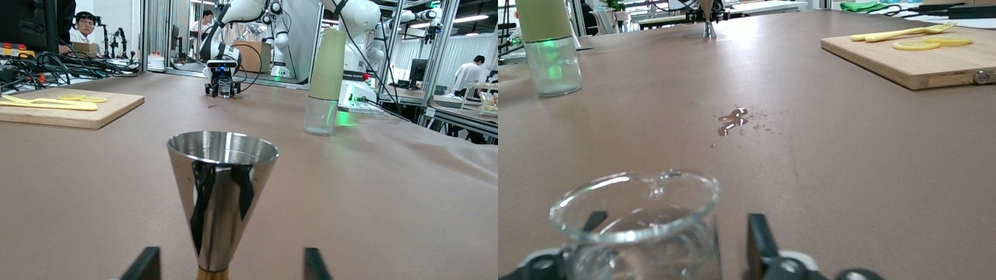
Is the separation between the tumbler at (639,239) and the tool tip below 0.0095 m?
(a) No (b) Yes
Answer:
a
